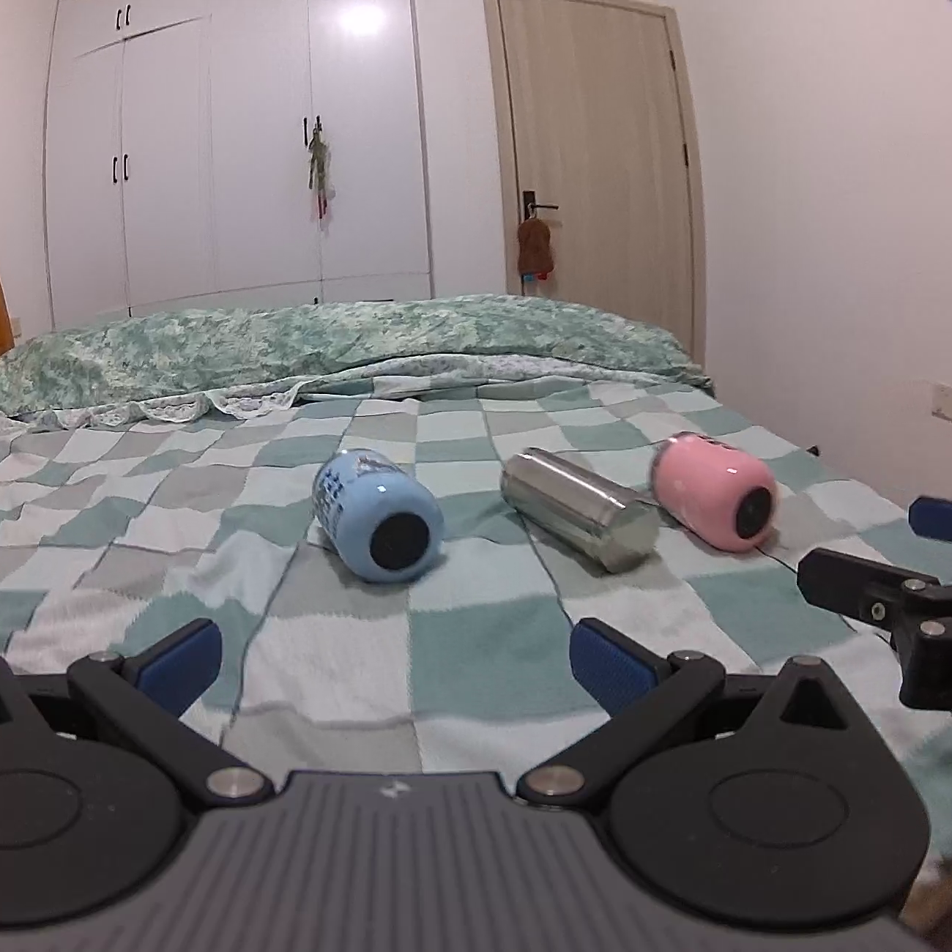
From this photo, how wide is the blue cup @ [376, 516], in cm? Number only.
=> 7.7
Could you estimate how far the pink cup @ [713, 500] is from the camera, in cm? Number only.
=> 36.6
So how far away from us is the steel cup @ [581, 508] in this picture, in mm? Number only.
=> 384
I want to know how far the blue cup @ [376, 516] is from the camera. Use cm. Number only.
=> 36.1
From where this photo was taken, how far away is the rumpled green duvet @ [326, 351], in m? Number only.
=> 0.954
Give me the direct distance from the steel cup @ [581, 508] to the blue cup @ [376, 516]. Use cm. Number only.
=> 14.9
